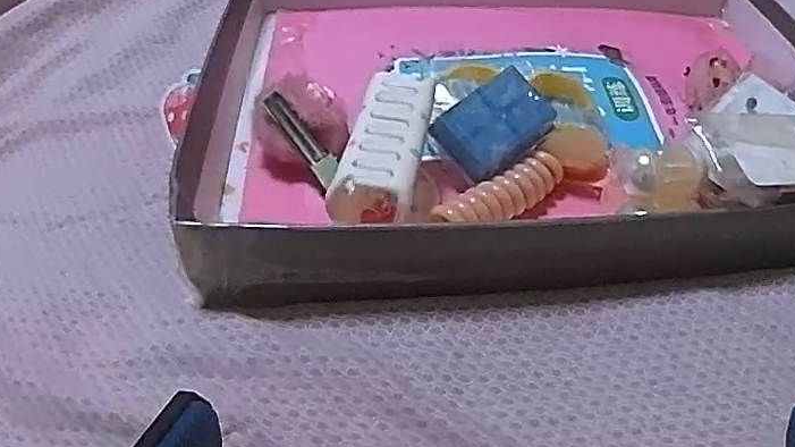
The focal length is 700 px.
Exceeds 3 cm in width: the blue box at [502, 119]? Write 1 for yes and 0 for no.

1

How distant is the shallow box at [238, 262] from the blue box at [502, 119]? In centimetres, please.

Approximately 11.5 cm.

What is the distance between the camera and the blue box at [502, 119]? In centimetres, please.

Approximately 27.2 cm.

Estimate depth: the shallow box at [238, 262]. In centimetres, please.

Approximately 21.7 cm.

